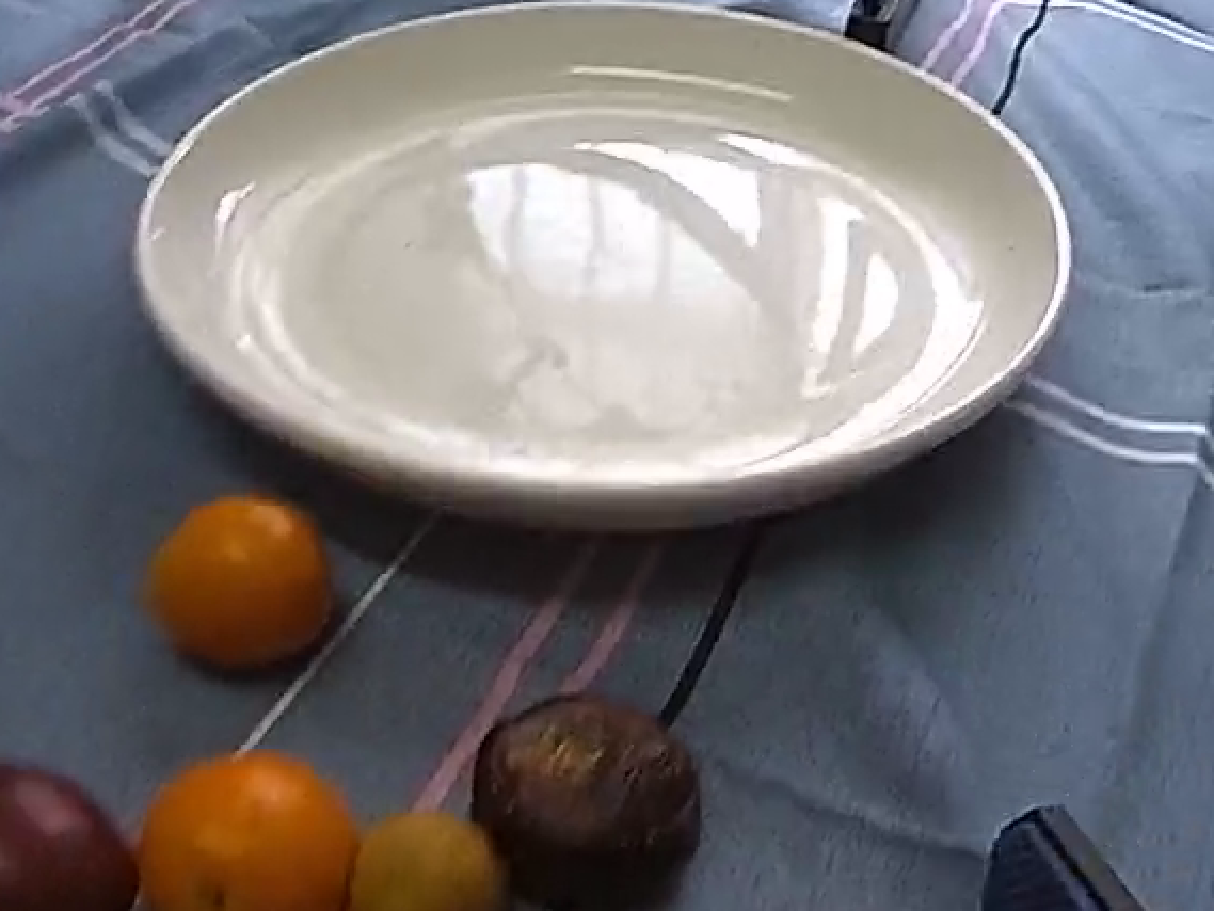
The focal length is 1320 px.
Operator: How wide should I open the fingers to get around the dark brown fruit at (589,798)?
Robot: Around 3.9 cm.
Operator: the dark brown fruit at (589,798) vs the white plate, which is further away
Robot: The white plate.
